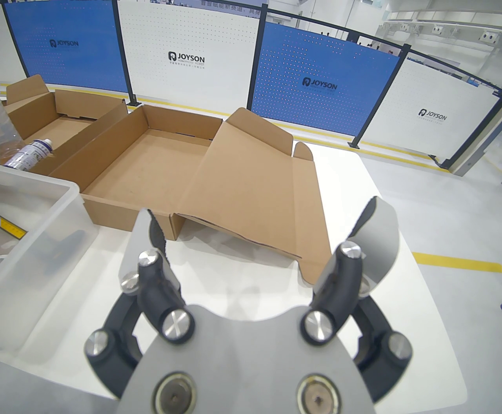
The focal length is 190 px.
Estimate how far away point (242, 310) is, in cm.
25.0
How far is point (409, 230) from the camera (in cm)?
156.7
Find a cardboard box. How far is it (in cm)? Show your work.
Pixel: (241, 183)
Opposite edges: (89, 143), (322, 208)
Size in the image = √((322 − 89)² + (208 − 143)²) = 242 px
True size ≈ 48.2 cm
Depth = focal length × true size / size in the image = 190 × 48.2 / 242 = 37.8 cm
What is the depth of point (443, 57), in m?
2.27
